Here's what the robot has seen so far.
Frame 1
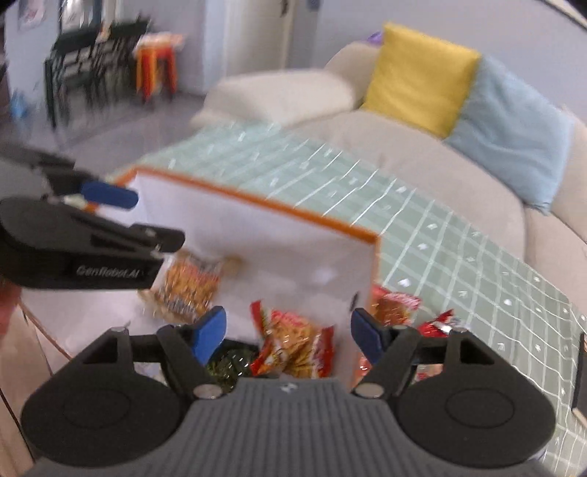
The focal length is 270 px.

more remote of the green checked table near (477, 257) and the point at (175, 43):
point at (175, 43)
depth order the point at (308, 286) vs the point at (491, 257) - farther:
point at (491, 257)
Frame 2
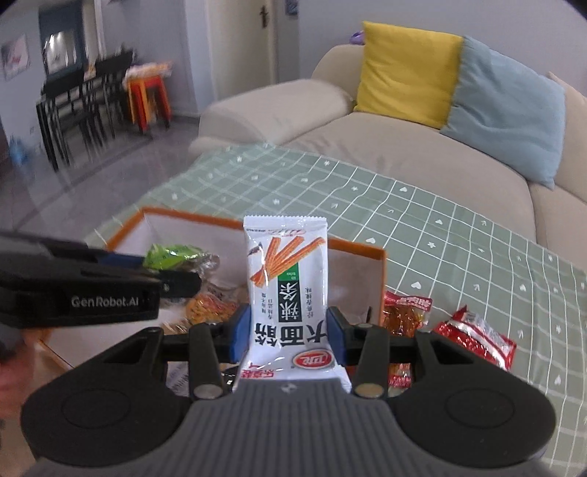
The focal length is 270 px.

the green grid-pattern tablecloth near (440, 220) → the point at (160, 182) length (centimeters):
146
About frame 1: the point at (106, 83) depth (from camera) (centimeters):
206
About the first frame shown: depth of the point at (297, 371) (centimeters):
22
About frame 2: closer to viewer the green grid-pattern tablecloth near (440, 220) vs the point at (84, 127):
green grid-pattern tablecloth near (440, 220)
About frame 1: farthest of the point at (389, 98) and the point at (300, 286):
point at (389, 98)
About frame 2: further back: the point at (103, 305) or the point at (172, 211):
point at (172, 211)
